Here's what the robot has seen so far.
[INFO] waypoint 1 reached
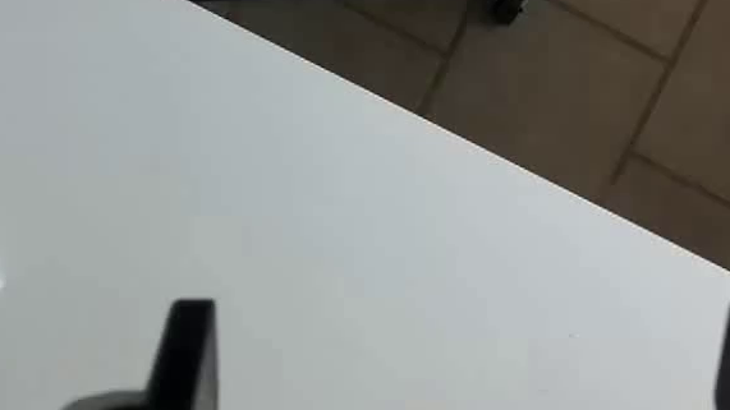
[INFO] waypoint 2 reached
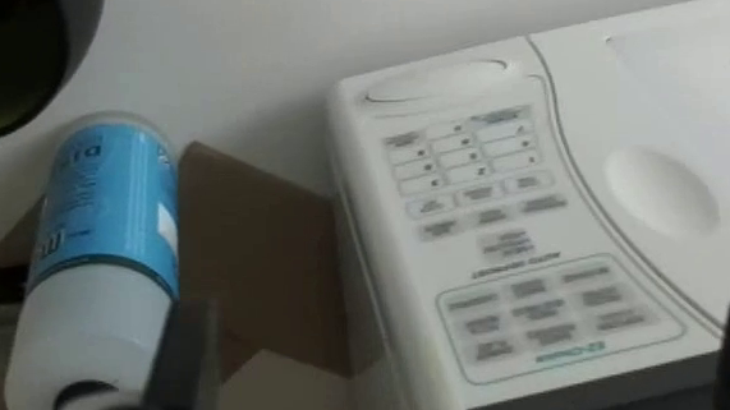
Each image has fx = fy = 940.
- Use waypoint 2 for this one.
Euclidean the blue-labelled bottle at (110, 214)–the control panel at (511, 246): 6.3 inches
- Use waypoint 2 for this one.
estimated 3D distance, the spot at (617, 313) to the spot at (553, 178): 2.9 inches
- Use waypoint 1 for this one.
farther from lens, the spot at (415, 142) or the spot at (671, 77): the spot at (671, 77)
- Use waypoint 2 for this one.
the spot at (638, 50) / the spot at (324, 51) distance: 5.7 inches
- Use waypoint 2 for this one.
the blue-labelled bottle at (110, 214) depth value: 14.7 inches
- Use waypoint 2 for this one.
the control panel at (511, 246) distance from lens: 12.7 inches
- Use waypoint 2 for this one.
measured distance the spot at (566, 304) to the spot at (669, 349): 1.3 inches
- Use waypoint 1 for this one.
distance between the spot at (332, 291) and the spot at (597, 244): 7.1 inches
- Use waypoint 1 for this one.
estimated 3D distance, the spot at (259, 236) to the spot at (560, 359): 8.6 inches
